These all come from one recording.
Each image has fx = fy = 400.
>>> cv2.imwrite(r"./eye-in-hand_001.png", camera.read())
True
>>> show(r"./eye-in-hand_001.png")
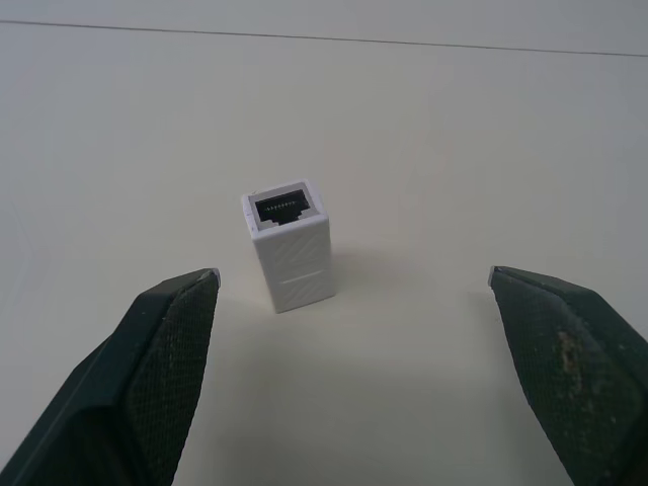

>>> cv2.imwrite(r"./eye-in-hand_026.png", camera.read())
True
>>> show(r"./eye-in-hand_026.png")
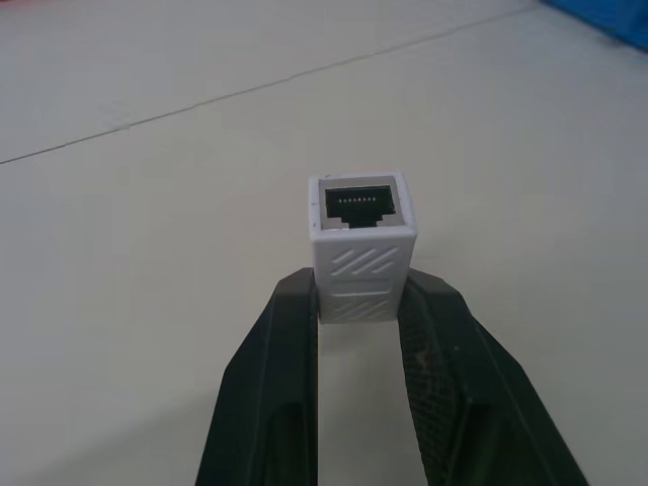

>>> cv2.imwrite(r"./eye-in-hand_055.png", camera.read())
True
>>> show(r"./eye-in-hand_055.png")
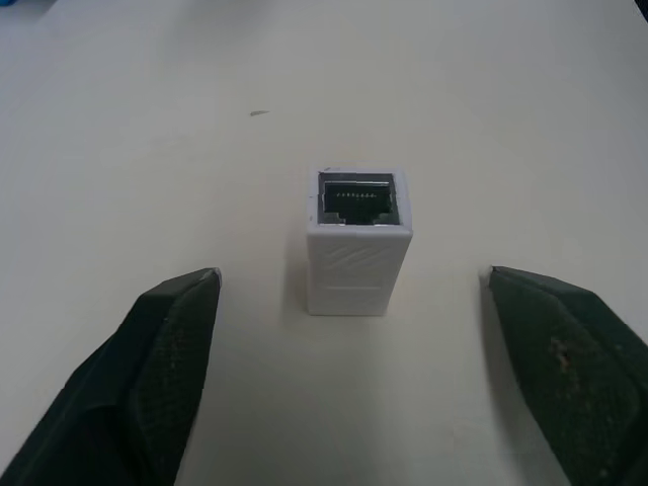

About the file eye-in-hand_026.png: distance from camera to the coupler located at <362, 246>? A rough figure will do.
Depth: 8 centimeters.
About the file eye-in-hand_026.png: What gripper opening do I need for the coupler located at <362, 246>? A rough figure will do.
2 centimeters or so.
